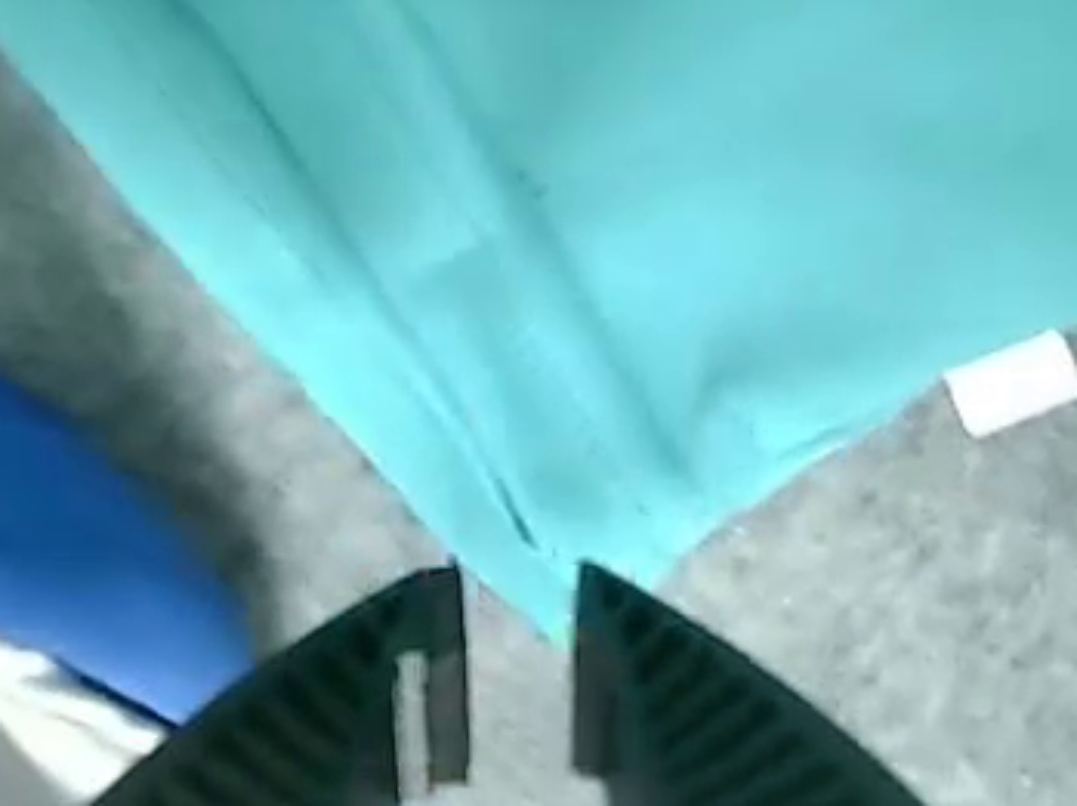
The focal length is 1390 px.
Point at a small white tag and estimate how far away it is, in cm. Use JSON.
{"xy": [1013, 384], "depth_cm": 17.6}
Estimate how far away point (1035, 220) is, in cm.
16.6
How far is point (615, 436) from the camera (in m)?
0.172
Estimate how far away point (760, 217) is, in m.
0.163
